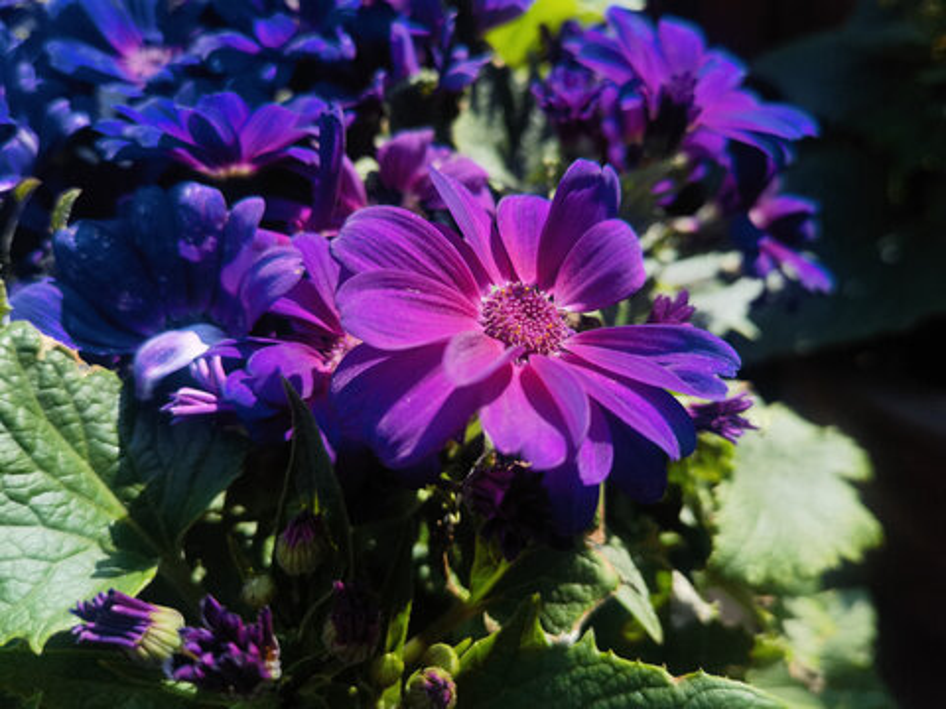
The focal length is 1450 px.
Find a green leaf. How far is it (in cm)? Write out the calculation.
Pixel: (791, 505)
Edges: (759, 585), (822, 428)
Size in the image = √((822 − 759)² + (585 − 428)²) = 169 px
Physical size ≈ 3.1 cm
Depth = focal length × physical size ÷ size in the image = 1450 × 3.1 ÷ 169 = 26.6 cm
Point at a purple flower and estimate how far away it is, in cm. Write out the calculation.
Pixel: (519, 339)
Edges: (334, 253), (716, 398)
Size in the image = √((716 − 334)² + (398 − 253)²) = 409 px
Physical size ≈ 5.2 cm
Depth = focal length × physical size ÷ size in the image = 1450 × 5.2 ÷ 409 = 18.4 cm
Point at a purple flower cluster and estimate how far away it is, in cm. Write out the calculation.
Pixel: (692, 123)
Edges: (566, 28), (830, 280)
Size in the image = √((830 − 566)² + (280 − 28)²) = 365 px
Physical size ≈ 6.1 cm
Depth = focal length × physical size ÷ size in the image = 1450 × 6.1 ÷ 365 = 24.2 cm
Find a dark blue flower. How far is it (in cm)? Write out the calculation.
Pixel: (156, 280)
Edges: (14, 318), (284, 239)
Size in the image = √((284 − 14)² + (318 − 239)²) = 281 px
Physical size ≈ 3.9 cm
Depth = focal length × physical size ÷ size in the image = 1450 × 3.9 ÷ 281 = 20.1 cm
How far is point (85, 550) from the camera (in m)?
0.193
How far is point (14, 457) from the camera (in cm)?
19.1
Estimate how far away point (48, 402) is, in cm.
19.4
